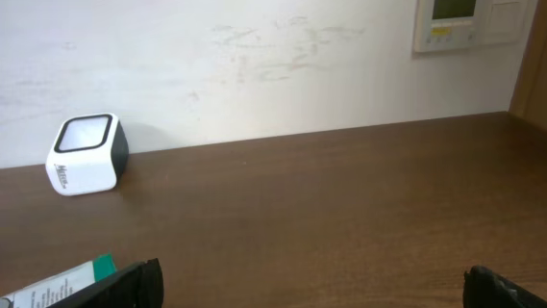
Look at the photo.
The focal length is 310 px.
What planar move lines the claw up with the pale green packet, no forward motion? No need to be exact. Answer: 26 cm left and 16 cm down
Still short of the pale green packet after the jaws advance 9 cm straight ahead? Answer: yep
